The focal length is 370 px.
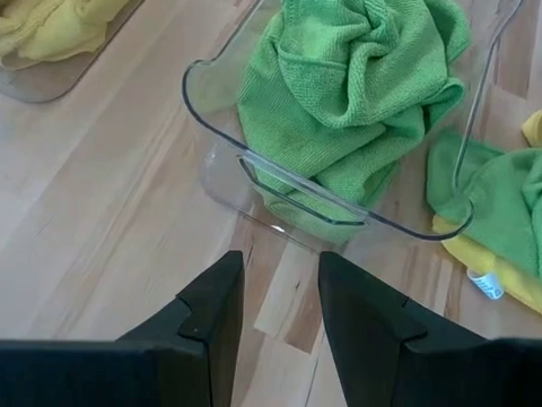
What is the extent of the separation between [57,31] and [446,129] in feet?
1.109

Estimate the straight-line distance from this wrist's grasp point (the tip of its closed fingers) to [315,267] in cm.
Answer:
17.0

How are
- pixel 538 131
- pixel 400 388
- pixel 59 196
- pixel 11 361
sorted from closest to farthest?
pixel 11 361 → pixel 400 388 → pixel 59 196 → pixel 538 131

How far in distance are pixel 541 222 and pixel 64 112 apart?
38.5 centimetres

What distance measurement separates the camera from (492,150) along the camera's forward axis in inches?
13.56

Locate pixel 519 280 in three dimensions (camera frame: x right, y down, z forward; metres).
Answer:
(0.197, 0.061, 0.297)

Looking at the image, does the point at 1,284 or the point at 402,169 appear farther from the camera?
the point at 402,169

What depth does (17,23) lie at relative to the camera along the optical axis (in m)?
0.240

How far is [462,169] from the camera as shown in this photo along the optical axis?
1.075ft

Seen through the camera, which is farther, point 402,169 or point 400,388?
point 402,169

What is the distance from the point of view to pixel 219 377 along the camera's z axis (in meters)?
0.068

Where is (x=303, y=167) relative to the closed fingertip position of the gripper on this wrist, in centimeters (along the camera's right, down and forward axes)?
(1.8, -4.6, 15.7)

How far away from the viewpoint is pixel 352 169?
27.5 cm

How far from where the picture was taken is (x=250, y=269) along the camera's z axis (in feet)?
0.866

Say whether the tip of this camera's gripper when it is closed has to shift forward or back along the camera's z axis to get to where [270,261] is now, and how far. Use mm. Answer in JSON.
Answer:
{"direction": "forward", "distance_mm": 159}

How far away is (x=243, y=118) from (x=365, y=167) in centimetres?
10.4

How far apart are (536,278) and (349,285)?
29.3cm

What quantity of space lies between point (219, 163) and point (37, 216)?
136mm

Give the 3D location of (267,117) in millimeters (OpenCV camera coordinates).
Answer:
(-4, -68, 291)

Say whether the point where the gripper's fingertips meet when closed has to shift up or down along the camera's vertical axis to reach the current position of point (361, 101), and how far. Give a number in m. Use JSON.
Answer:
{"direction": "up", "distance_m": 0.088}

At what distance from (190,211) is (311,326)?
0.393 feet

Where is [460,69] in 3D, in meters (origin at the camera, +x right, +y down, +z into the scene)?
(0.195, -0.138, 0.387)

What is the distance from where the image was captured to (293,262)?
0.894 ft

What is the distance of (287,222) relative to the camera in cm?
27.8

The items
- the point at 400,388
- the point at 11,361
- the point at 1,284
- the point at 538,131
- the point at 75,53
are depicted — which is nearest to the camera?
the point at 11,361

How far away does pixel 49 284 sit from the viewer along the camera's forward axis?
23.2 centimetres

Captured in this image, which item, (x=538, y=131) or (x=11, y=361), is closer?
(x=11, y=361)
